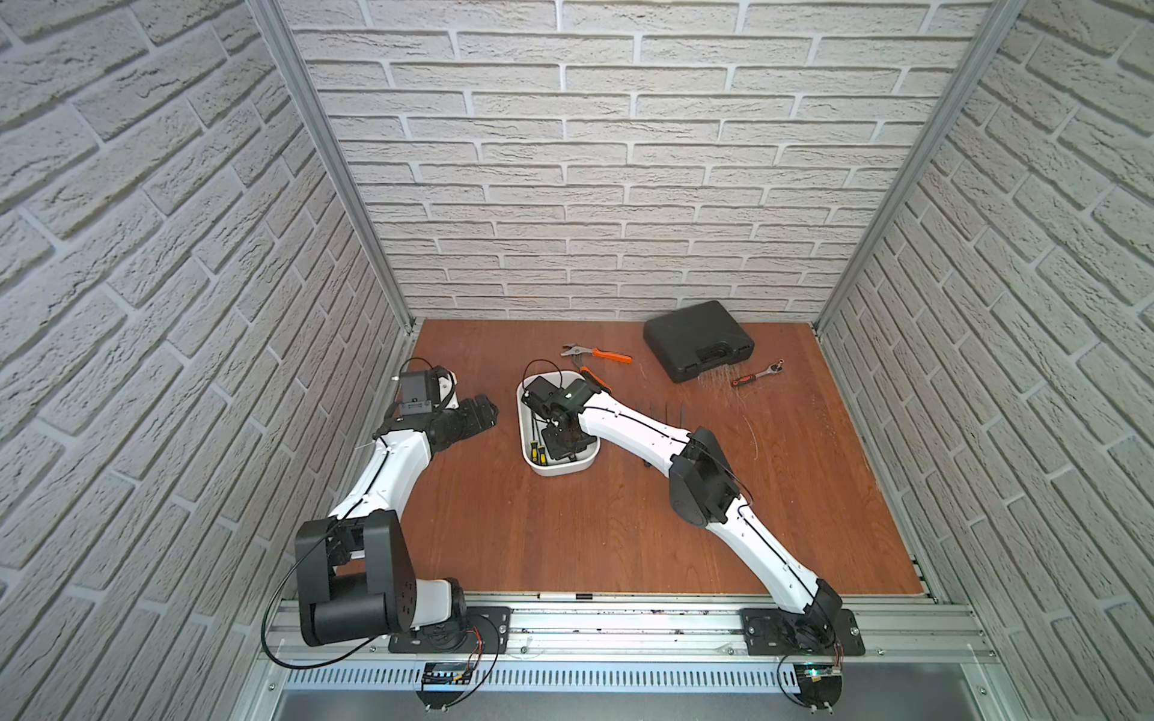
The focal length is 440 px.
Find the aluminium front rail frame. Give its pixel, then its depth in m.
(916, 663), 0.763 m
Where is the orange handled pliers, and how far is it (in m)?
(576, 349), 1.161 m
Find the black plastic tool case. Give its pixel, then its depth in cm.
(712, 336), 114.8 cm
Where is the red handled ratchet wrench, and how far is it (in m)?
(775, 368), 1.115 m
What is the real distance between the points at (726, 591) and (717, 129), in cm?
89.4
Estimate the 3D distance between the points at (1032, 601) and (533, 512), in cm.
83.1
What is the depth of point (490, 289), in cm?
118.5
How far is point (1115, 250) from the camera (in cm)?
55.6
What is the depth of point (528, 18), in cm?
72.6
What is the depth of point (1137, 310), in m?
0.532
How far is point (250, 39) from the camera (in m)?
0.698
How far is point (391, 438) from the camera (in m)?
0.595
